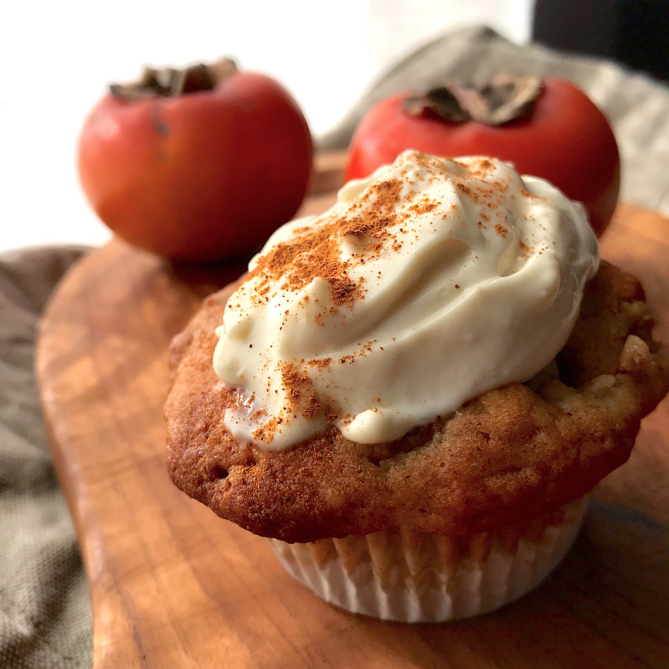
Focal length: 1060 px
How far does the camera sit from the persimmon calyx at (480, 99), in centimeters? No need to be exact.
28 cm
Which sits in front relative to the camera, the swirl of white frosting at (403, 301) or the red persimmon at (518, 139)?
the swirl of white frosting
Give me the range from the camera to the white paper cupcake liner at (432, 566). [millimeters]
188 mm
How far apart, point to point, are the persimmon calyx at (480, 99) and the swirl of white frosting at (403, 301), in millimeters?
122 mm
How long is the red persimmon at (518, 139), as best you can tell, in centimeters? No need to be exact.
7 cm
